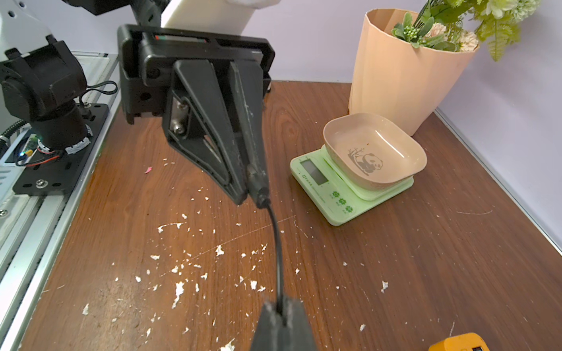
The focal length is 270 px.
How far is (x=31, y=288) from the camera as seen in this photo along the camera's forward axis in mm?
295

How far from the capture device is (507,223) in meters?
0.456

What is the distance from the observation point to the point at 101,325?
0.913ft

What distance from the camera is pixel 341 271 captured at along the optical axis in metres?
0.356

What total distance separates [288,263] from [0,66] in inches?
16.30

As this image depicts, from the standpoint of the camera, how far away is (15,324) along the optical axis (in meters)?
0.272

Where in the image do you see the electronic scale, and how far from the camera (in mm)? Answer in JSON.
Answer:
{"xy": [350, 199], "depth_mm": 409}

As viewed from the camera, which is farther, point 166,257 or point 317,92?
point 317,92

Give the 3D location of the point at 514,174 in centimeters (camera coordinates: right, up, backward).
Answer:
(43.7, 0.3, -51.2)

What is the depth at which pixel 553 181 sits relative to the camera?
45.5cm

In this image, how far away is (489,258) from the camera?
0.404m

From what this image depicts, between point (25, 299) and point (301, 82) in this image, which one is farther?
point (301, 82)

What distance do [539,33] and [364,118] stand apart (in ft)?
1.049

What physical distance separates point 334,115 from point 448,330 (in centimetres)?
41.3

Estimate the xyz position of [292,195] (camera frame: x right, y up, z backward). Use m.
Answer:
(0.018, -0.030, -0.427)

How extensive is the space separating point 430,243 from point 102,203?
479mm

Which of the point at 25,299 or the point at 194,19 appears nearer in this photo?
the point at 194,19

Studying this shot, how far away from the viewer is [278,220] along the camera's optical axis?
1.295 ft
